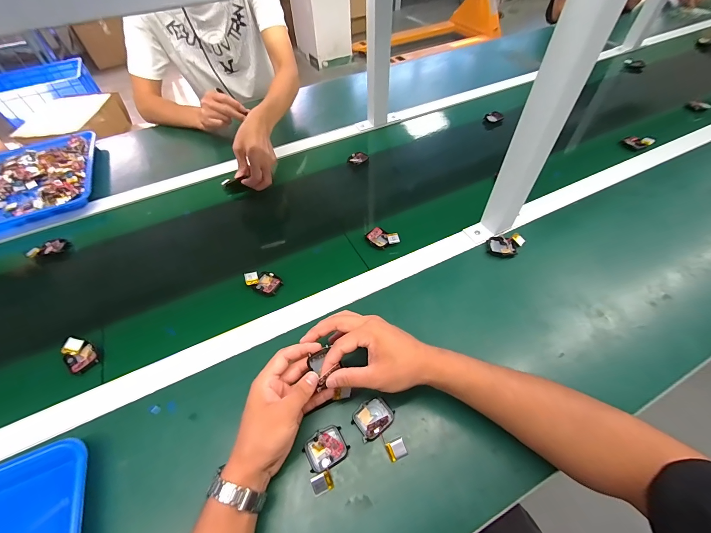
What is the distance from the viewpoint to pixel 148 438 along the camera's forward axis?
362 mm

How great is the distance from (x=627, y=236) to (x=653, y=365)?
0.231 m

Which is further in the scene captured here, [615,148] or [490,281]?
[615,148]

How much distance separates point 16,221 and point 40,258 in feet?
0.394

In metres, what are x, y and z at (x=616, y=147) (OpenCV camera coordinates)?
(0.580, -0.266, 0.684)

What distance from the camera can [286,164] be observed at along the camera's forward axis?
0.826m

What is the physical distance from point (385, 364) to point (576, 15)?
0.405 m

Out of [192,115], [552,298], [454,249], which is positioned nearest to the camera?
[552,298]

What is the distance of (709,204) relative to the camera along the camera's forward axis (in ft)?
1.825

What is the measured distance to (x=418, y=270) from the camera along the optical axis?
1.651 ft

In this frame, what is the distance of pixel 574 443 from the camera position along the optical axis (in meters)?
0.293

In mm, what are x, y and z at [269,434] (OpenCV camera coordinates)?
(-85, 168, 306)

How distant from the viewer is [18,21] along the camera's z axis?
0.235 metres

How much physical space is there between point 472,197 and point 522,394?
1.438 ft

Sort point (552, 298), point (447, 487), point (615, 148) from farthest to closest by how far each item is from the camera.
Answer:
point (615, 148) → point (552, 298) → point (447, 487)

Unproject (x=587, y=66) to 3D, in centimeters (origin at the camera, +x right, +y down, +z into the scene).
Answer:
(25.3, -21.8, 33.5)

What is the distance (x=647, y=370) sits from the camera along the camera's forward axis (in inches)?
15.51

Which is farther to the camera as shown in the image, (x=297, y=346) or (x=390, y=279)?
(x=390, y=279)

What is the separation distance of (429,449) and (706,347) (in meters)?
0.396

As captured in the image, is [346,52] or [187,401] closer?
[187,401]

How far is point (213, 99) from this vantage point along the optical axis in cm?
68.7

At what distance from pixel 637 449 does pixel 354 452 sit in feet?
0.890

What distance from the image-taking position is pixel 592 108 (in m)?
1.096
